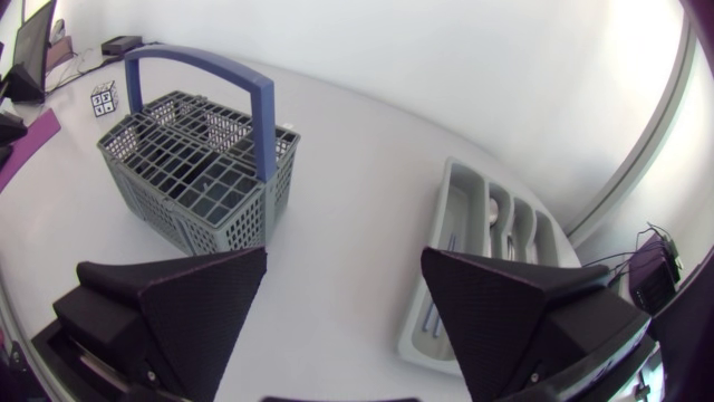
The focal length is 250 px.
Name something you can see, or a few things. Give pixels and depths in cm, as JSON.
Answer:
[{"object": "drawer tray", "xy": [456, 217], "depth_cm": 42.2}]

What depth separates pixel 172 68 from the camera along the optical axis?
0.573m

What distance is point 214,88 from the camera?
0.532 meters

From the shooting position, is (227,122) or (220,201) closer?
(220,201)

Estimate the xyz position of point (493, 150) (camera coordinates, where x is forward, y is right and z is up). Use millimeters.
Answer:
(670, 443, 115)

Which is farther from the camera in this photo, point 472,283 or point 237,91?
point 237,91

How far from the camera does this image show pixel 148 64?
57.9 cm

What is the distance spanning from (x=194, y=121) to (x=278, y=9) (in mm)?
547

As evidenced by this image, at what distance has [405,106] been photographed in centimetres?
67.7

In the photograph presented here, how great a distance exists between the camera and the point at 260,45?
2.165 feet

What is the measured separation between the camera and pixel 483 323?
2.22 inches

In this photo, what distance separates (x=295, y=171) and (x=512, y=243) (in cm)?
41.8

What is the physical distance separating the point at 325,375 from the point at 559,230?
2.164 feet

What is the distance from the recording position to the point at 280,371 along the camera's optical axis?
0.663ft

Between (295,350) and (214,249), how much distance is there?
13.7 cm

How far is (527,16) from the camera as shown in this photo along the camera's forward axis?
1.296ft

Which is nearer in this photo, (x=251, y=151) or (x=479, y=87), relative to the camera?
(x=251, y=151)

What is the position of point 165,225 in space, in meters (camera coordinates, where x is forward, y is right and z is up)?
(0.201, -0.177, -0.036)
